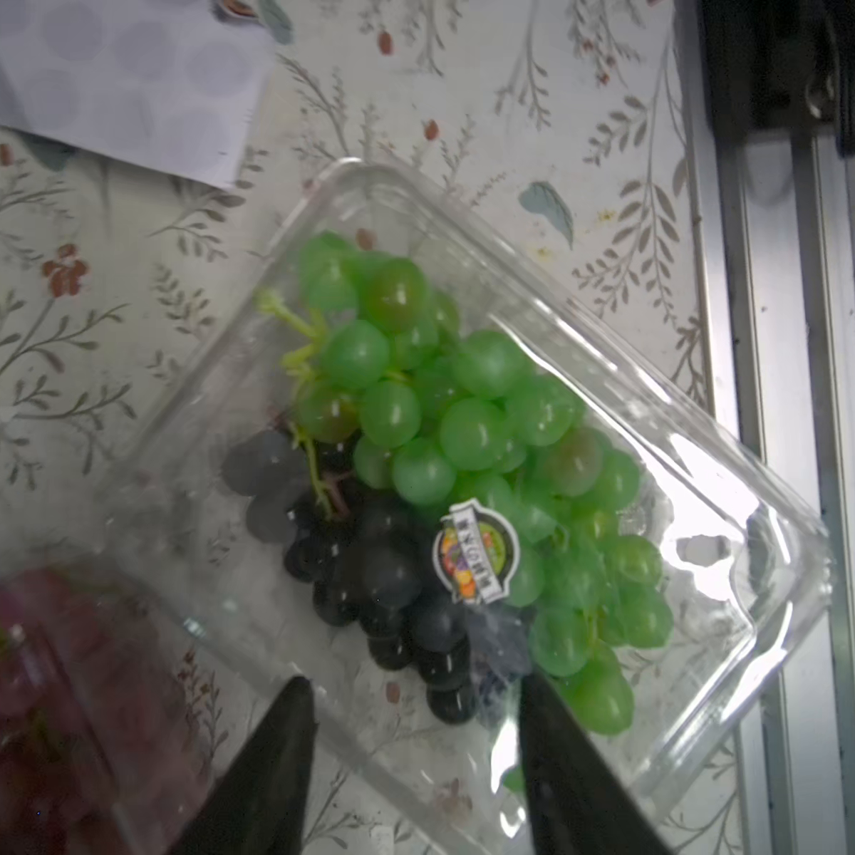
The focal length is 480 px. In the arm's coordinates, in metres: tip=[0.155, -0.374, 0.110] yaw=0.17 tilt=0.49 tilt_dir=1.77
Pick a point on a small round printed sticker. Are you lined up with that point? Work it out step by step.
Small round printed sticker: pixel (474, 549)
Where the gripper would land: (414, 610)
Offset right in the image ≈ 0.016 m
Offset up in the image ≈ 0.022 m
Image right, in the arm's axes = (cos(yaw), sin(yaw)) = (cos(0.17), sin(0.17)) = (0.986, 0.169)
Image up, in the arm's axes = (-sin(yaw), cos(yaw)) = (-0.169, 0.986)
Move = offset right * image right + offset up * image up = 0.016 * (0.986, 0.169) + 0.022 * (-0.169, 0.986) = (0.012, 0.024) m
New position = tip + move = (0.155, -0.374) + (0.012, 0.024) = (0.167, -0.350) m
Length of the move = sqrt(0.012^2 + 0.024^2) = 0.027 m
Lined up (within 0.02 m)? 0.027 >= 0.02, so no
